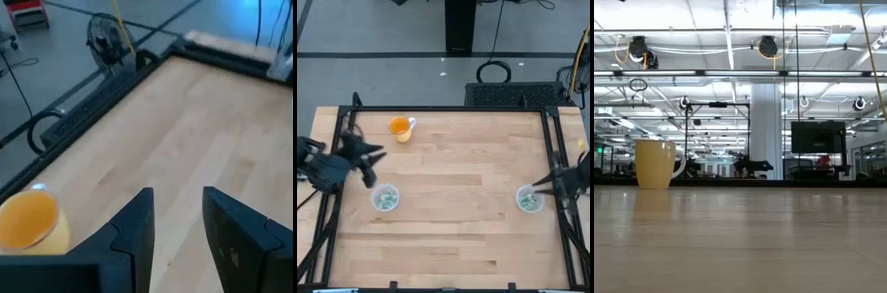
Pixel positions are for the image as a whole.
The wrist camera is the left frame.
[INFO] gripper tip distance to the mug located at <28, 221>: 0.32 m
